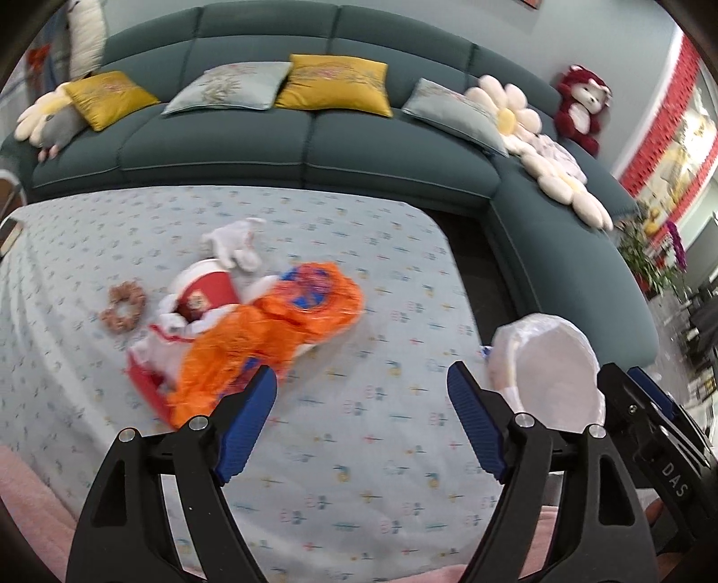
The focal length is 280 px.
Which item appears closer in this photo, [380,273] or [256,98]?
[380,273]

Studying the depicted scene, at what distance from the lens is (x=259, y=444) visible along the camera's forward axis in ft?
0.746

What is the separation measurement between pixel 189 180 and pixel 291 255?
662mm

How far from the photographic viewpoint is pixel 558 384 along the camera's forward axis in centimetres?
41.1

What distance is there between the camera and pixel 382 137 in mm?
796

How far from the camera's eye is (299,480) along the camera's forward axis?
21.5 centimetres

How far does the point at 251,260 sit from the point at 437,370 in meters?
0.274

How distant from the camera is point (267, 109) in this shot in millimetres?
757

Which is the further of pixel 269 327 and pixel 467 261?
pixel 467 261

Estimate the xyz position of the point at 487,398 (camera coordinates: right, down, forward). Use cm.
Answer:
(4.5, 3.8, 8.6)

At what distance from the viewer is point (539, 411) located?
0.419 metres

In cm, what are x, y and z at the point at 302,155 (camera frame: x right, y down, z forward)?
(-17.7, -41.6, 76.2)

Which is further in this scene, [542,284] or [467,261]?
[467,261]

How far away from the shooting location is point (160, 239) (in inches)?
13.40

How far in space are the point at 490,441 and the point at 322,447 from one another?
0.701ft

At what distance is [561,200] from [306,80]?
1058 millimetres

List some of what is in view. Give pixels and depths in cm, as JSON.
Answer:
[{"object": "crumpled white tissue", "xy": [234, 245], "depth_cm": 32.2}, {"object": "red paper cup", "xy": [204, 289], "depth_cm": 27.1}, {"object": "brown scrunchie", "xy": [122, 306], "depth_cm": 26.4}, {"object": "red carton", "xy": [144, 386], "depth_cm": 20.1}, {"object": "crumpled orange wrapper", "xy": [269, 332], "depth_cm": 24.1}, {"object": "cloth-covered table", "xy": [359, 449], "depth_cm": 24.7}]

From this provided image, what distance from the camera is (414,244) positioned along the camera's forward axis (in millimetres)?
444
